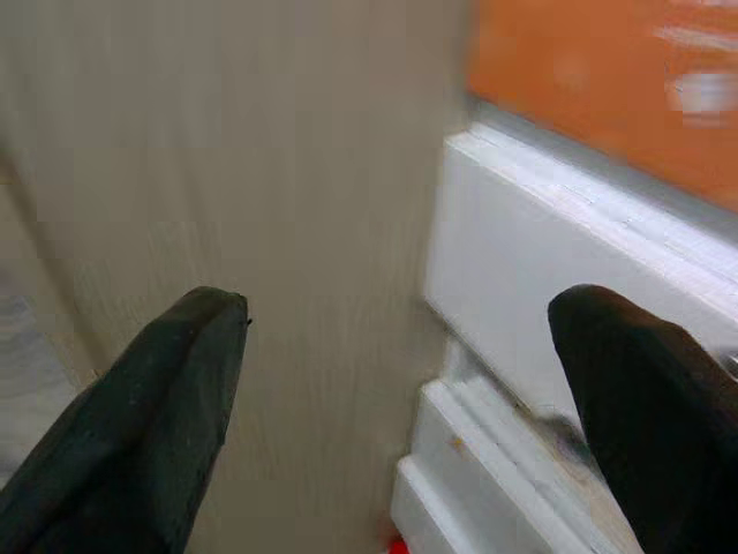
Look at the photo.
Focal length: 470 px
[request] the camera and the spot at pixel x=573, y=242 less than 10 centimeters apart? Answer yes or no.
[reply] No.
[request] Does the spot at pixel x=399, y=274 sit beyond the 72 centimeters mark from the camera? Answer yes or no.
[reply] No.
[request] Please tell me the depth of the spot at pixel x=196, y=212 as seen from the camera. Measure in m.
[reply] Looking through the camera, the spot at pixel x=196, y=212 is about 0.244 meters away.
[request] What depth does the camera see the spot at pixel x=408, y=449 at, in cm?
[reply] The depth of the spot at pixel x=408, y=449 is 52.9 centimeters.
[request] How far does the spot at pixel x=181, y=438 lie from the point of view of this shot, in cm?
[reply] The spot at pixel x=181, y=438 sits 6.9 centimeters from the camera.
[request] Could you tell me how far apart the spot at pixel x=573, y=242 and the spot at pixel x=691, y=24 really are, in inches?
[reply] The straight-line distance between the spot at pixel x=573, y=242 and the spot at pixel x=691, y=24 is 4.4 inches.
